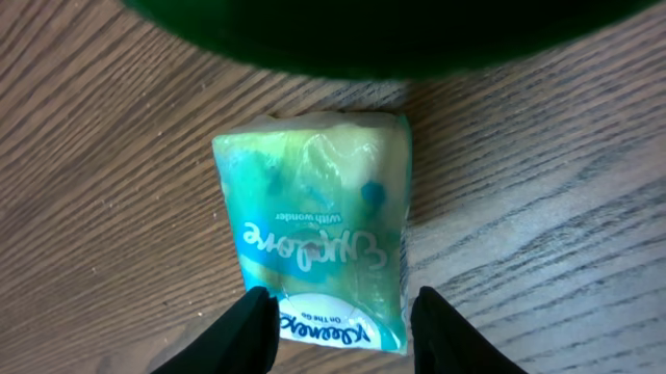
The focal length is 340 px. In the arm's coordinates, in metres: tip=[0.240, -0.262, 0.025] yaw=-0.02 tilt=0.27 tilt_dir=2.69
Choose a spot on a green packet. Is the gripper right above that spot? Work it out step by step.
Green packet: pixel (315, 167)
Going straight down, the gripper lands at: (334, 298)
Offset right in the image ~ -0.005 m
Offset up in the image ~ 0.039 m
Image right, in the arm's axes = (cos(yaw), sin(yaw)) = (cos(-0.02), sin(-0.02)) = (1.000, -0.020)
Image up, in the arm's axes = (-sin(yaw), cos(yaw)) = (0.020, 1.000)
Move = offset right * image right + offset up * image up = -0.005 * (1.000, -0.020) + 0.039 * (0.020, 1.000) = (-0.004, 0.039) m
Goal = tip + move = (0.240, -0.262) + (-0.004, 0.039) = (0.236, -0.223) m
Length of the move = sqrt((-0.004)**2 + 0.039**2) = 0.039 m
Lined up (within 0.02 m)? 0.039 >= 0.02, so no
